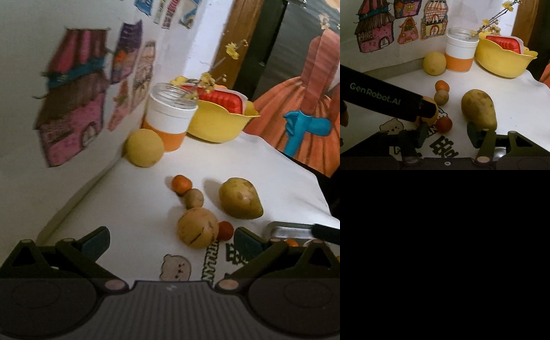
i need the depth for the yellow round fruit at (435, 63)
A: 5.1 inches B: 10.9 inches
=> B
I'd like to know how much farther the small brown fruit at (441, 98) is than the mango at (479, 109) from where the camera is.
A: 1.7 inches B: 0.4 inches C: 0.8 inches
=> A
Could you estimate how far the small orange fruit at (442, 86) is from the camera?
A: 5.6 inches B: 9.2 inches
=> B
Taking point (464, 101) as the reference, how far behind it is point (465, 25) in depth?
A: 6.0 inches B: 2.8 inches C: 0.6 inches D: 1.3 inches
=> A
